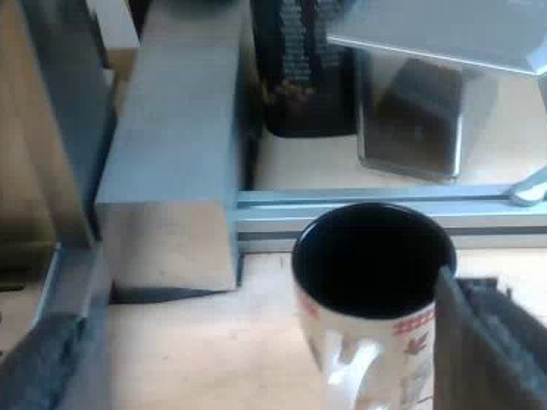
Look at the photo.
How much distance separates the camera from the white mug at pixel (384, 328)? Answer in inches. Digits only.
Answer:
16.5
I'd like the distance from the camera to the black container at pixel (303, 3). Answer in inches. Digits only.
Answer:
24.2
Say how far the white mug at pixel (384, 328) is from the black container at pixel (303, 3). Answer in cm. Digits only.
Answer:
27.8
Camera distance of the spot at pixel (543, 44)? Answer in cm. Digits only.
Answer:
53.4
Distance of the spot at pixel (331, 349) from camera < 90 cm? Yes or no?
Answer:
yes
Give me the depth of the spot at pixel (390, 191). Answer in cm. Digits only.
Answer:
59.9
